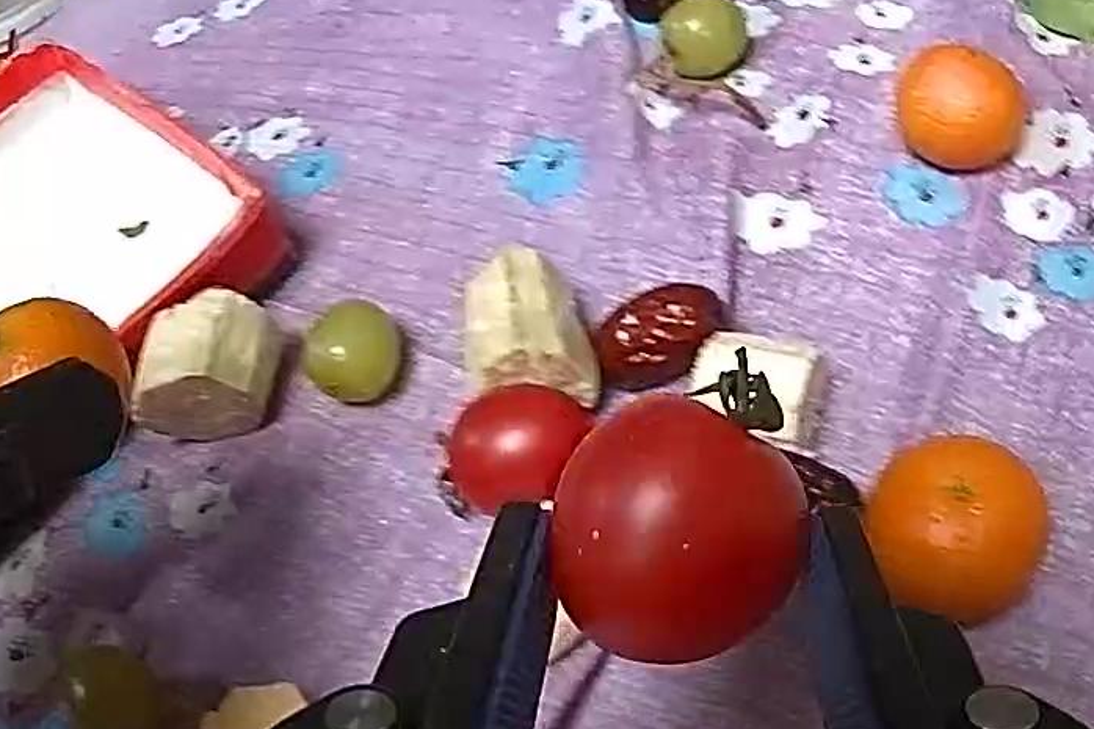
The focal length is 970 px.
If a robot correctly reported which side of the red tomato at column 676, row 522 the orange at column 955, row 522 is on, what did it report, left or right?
Right

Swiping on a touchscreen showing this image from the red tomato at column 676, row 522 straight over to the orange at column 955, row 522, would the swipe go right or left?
Right

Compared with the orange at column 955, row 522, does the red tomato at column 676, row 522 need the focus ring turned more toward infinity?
No

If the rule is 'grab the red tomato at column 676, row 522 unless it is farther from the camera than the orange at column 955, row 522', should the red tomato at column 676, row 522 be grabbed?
Yes

